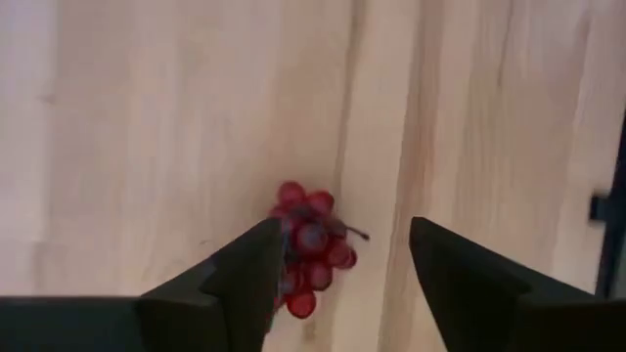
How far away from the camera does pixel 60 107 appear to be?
196 mm

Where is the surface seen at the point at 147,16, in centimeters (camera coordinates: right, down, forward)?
(-10.7, -10.4, 20.0)

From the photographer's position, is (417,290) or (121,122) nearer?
(121,122)

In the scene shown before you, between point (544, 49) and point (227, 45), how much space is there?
23.6 centimetres

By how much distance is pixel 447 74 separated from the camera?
0.757ft

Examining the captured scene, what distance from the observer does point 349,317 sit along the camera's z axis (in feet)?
0.766

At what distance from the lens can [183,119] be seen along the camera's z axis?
0.207 meters

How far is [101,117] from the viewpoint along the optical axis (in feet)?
0.657

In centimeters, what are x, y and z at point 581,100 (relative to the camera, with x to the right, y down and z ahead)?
(21.0, -6.2, 24.8)

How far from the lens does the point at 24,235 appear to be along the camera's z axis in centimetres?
19.9

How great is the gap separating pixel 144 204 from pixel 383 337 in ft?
0.645

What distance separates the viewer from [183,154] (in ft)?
0.686

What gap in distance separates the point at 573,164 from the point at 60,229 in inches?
14.84

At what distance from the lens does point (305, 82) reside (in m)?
0.217

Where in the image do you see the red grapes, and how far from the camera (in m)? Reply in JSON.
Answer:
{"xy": [311, 248], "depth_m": 0.184}

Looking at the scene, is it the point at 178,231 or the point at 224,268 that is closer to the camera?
the point at 224,268

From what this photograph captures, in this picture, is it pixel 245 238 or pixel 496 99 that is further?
pixel 496 99

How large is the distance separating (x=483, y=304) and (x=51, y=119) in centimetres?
24.8
